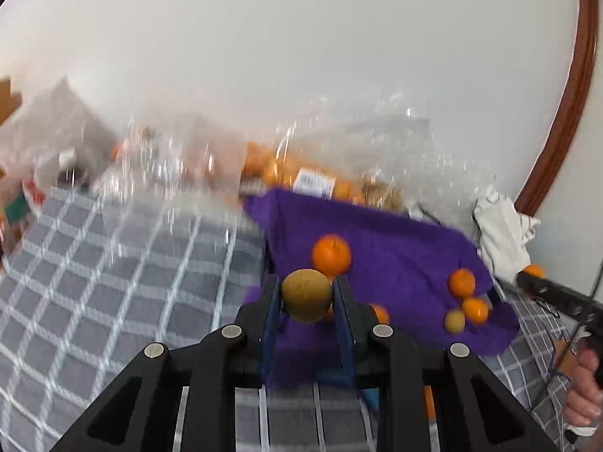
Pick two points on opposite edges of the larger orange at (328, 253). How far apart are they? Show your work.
True span ≈ 4.2 cm
Endpoints: (315, 244), (348, 267)
Span in the image = √((348 - 315)² + (267 - 244)²) = 40 px
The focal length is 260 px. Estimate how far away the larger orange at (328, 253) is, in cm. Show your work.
Depth = focal length × true span / span in the image = 260 × 4.2 / 40 = 27.3 cm
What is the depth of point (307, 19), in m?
0.327
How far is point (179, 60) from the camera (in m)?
0.343
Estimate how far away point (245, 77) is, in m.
0.379
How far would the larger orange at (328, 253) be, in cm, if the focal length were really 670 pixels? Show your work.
Depth = focal length × true span / span in the image = 670 × 4.2 / 40 = 70.3 cm
